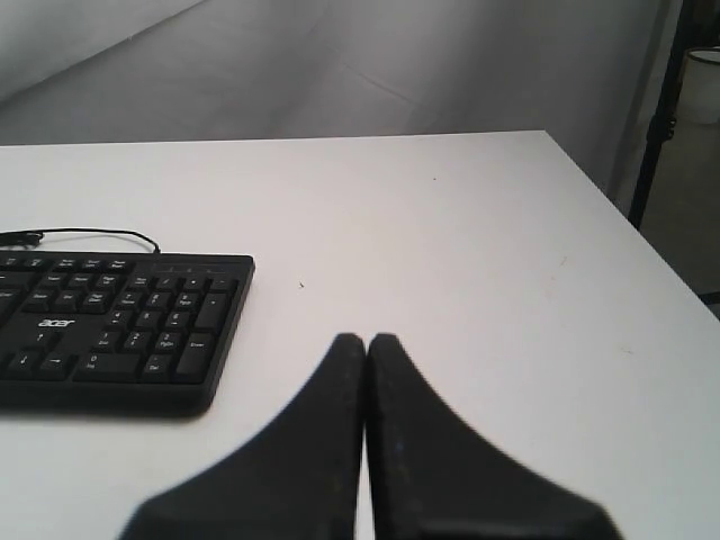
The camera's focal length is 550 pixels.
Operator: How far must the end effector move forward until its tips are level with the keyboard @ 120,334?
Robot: approx. 211 mm
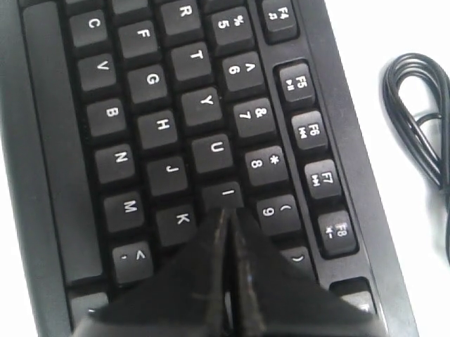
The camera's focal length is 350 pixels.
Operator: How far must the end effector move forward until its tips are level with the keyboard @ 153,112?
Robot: approx. 33 mm
